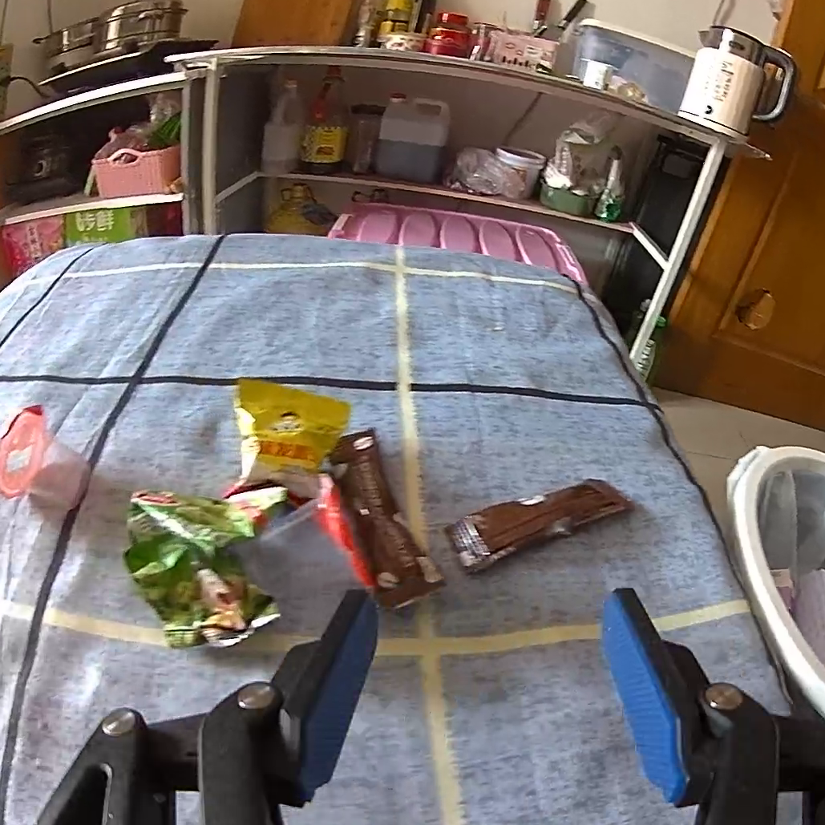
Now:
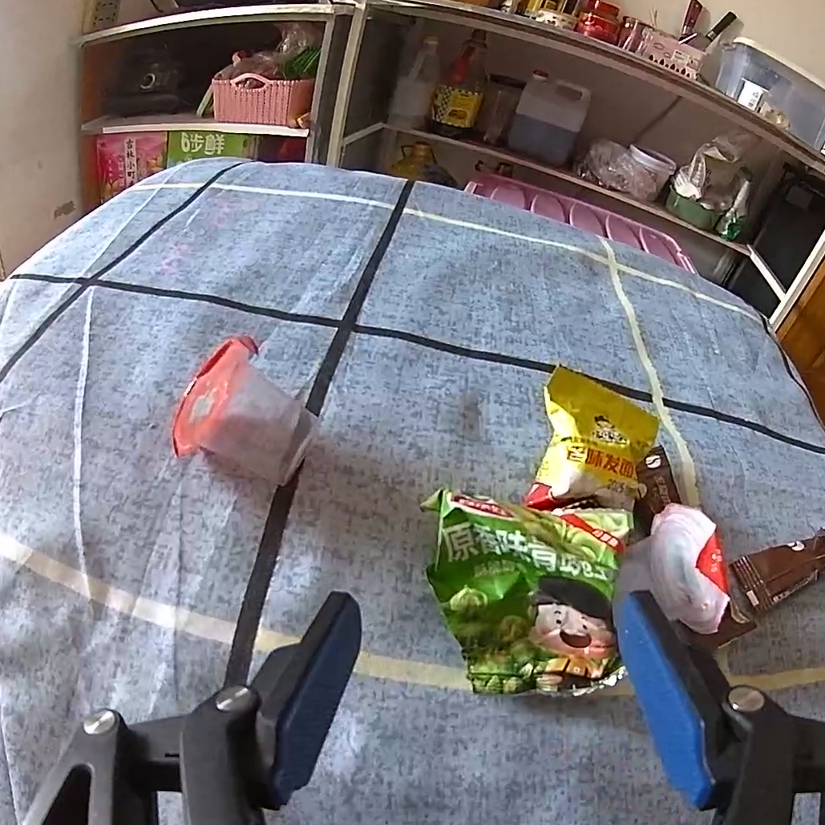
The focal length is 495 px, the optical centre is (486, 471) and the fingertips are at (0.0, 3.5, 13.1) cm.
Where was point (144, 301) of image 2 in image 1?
[3, 388]
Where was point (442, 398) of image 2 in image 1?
[188, 424]
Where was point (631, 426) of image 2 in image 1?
[319, 415]
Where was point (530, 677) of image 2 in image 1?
[198, 630]
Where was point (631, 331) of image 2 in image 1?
[397, 328]
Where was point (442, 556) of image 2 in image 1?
[134, 539]
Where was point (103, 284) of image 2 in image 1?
out of view
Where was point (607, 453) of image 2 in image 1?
[278, 442]
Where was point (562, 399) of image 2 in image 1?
[250, 404]
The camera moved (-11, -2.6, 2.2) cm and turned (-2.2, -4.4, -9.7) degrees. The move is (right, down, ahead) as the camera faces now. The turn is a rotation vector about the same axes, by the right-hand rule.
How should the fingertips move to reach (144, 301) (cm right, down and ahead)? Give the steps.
In image 1: (3, 388)
Lens distortion: too large to triangulate
Depth ≈ 20.0 cm
Right of the camera ≈ -17.8 cm
Down from the camera ≈ -8.9 cm
From the fingertips = (right, down, depth) − fingertips = (-17.8, -8.9, 20.0) − (0.0, 3.5, 13.1) = (-17.8, -12.4, 6.9) cm
If I closed now, would that point be between the fingertips? no
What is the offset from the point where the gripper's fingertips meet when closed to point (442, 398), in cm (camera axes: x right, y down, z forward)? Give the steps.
In image 1: (188, 424)
Lens distortion: too large to triangulate
Depth ≈ 21.0 cm
Right of the camera = (x − centre x) × depth ÷ focal length = (442 − 486) × 21.0 ÷ 495 = -1.9 cm
Down from the camera = (y − centre y) × depth ÷ focal length = (398 − 471) × 21.0 ÷ 495 = -3.1 cm
From the fingertips = (right, down, depth) − fingertips = (-1.9, -3.1, 21.0) − (0.0, 3.5, 13.1) = (-1.9, -6.6, 7.9) cm
If I closed now, would that point be between the fingertips? no
